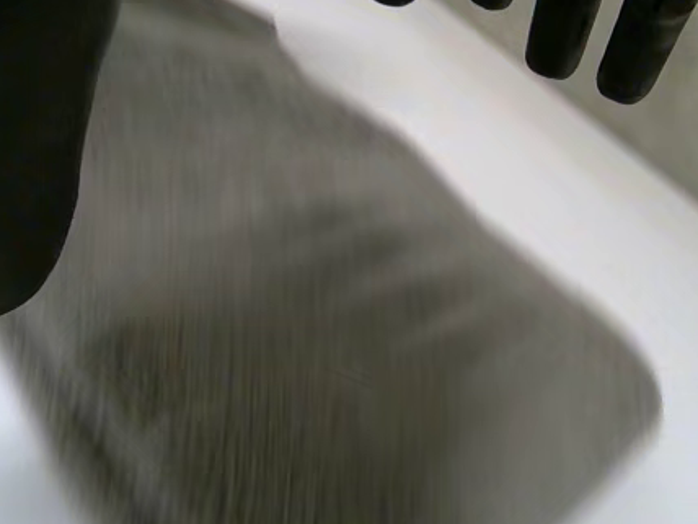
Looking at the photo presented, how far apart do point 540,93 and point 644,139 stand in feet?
0.389

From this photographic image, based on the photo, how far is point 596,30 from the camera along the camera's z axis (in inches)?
26.46

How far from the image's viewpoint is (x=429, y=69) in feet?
1.937

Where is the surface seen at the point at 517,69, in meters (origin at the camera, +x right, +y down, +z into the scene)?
(0.192, -0.219, 0.718)

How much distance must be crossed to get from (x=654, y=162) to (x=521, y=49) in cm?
20.2

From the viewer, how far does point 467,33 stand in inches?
29.30

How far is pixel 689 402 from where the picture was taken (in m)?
0.342

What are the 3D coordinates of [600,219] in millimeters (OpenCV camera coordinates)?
(198, -33, 497)

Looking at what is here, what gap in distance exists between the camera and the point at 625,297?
40.7 cm

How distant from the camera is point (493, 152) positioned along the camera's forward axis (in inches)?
19.88

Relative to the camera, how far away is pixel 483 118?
0.555 meters

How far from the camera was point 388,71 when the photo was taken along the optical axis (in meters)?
0.548

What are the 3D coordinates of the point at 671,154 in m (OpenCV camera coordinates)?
(0.330, -0.110, 0.643)

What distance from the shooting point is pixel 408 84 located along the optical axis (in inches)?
21.37
